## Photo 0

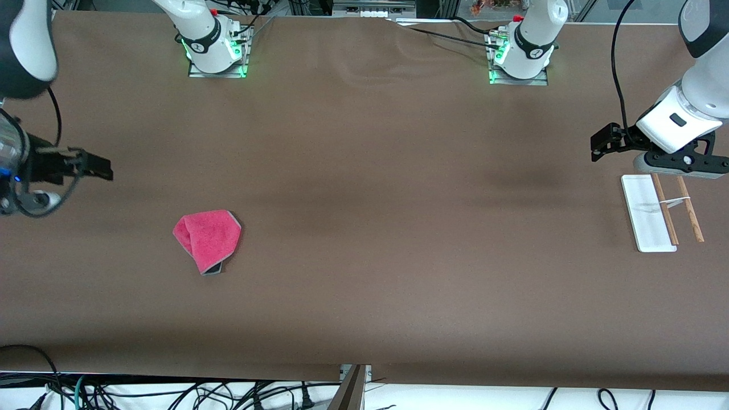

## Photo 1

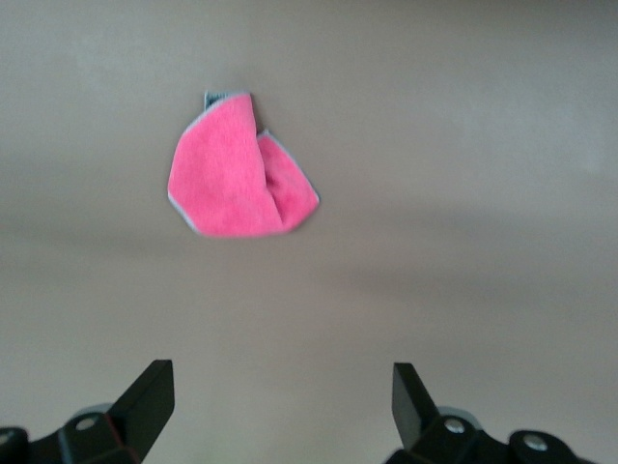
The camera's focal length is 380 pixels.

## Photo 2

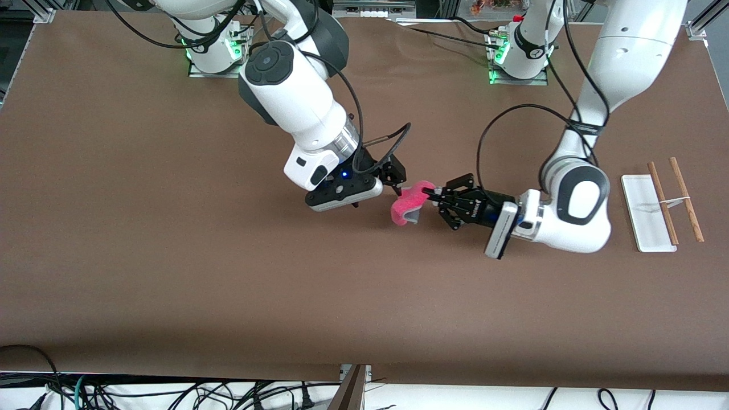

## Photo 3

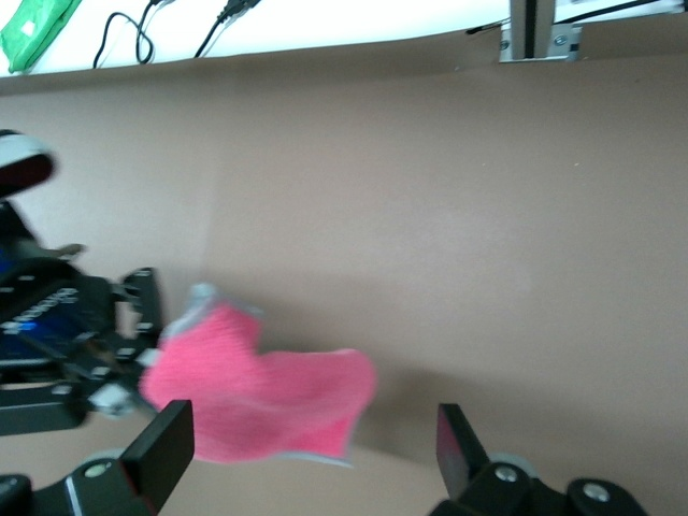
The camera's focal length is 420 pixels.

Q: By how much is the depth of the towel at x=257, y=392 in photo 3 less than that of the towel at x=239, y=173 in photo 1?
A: 18.8 centimeters.
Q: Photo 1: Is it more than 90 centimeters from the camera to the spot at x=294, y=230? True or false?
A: False.
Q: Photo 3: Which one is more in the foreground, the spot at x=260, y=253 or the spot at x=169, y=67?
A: The spot at x=260, y=253.
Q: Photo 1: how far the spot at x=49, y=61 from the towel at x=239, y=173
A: 26.8 centimeters.
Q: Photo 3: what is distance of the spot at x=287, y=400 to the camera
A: 28.5 centimeters.
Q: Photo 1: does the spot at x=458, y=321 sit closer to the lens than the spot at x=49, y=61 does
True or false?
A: False.
